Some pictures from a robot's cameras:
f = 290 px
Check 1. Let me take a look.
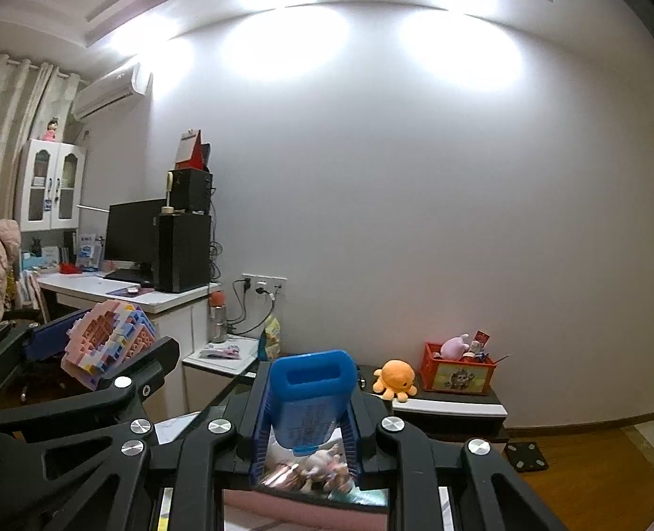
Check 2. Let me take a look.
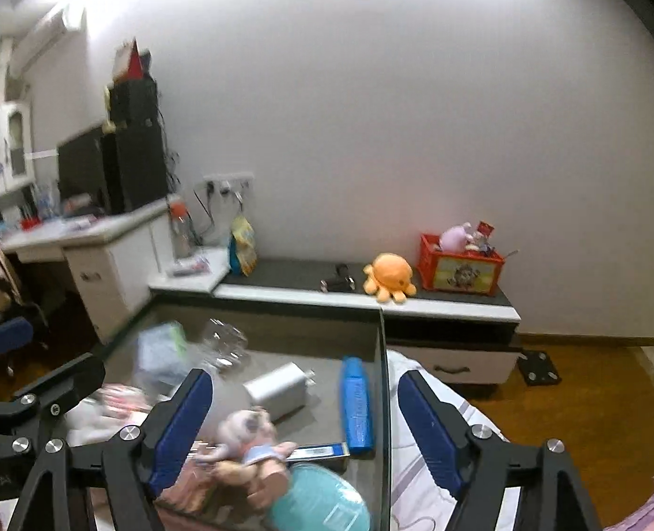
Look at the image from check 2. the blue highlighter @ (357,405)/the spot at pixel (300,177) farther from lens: spot at pixel (300,177)
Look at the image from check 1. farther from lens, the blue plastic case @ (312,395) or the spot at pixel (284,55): spot at pixel (284,55)
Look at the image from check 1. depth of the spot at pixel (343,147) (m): 1.4
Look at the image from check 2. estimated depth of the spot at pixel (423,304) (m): 1.0
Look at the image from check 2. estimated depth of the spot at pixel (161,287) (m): 1.0
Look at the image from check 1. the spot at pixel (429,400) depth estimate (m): 1.1
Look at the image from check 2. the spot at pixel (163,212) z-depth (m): 1.1
